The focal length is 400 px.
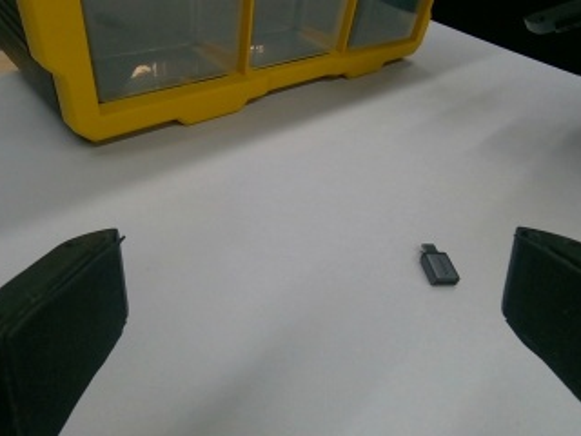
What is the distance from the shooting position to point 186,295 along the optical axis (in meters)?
0.179

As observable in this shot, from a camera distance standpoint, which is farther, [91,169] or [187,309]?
[91,169]

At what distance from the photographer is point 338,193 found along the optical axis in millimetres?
255

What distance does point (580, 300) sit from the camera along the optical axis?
0.241ft

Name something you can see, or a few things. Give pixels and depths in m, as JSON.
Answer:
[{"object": "small dark adapter", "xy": [438, 266], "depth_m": 0.213}]

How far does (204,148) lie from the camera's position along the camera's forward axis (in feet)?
0.881

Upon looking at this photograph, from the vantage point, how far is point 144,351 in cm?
15.6

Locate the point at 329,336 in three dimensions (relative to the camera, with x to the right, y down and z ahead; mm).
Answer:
(17, 53, 176)

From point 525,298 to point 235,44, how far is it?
267 mm

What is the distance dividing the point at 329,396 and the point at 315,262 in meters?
0.071

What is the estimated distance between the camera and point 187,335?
0.540ft

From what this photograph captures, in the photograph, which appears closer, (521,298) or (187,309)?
(521,298)

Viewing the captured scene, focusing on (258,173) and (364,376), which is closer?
(364,376)

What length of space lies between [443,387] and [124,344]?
0.439 feet

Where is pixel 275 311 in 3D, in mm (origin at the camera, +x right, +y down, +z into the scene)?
(-7, 43, 181)

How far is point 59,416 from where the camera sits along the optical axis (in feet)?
0.209

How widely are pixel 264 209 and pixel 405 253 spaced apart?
0.277 ft

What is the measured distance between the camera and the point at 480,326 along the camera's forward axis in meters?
0.195
